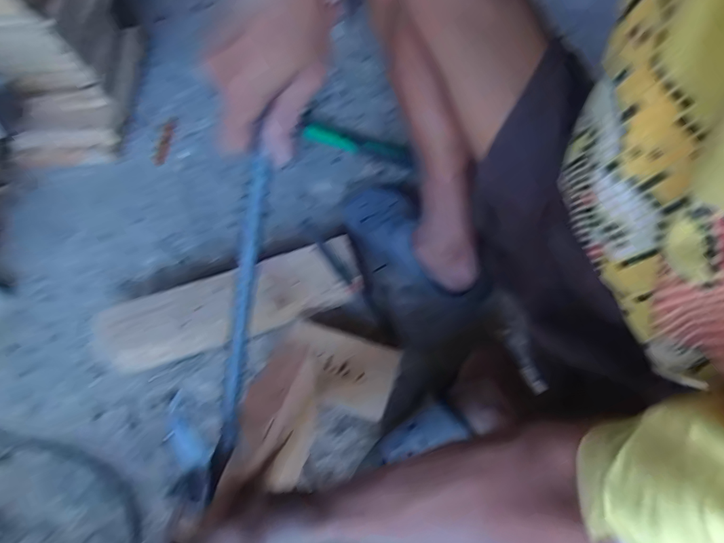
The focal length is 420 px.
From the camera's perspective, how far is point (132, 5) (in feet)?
3.25

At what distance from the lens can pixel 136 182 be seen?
32.49 inches

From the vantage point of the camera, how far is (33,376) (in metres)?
0.67

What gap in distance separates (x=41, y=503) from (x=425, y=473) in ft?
1.96

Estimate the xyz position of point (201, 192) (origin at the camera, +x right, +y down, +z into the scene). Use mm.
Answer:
(-307, -152, 816)

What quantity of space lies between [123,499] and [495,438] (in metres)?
0.55

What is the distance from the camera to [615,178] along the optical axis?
0.861 ft

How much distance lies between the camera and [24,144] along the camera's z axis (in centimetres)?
81.7

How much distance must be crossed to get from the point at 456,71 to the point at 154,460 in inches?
26.01

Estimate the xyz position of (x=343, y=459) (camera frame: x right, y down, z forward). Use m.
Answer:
(-0.026, 0.266, 0.601)

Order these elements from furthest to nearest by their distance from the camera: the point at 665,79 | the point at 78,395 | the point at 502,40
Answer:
the point at 78,395 > the point at 502,40 > the point at 665,79

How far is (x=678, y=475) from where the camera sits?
197 millimetres

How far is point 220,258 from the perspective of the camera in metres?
0.75

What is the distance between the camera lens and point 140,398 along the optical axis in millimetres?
657

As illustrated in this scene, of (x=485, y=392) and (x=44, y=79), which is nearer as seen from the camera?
(x=485, y=392)

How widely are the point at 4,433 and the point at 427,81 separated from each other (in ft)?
2.55

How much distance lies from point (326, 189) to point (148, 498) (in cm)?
56.2

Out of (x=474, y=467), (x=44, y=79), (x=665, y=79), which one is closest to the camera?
(x=665, y=79)

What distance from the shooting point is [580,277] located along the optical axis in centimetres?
44.4

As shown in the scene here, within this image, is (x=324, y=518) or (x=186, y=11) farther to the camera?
(x=186, y=11)

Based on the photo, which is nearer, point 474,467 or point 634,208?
point 634,208

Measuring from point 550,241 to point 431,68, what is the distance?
240 mm

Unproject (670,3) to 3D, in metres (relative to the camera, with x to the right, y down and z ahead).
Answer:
(0.143, -0.124, 0.196)
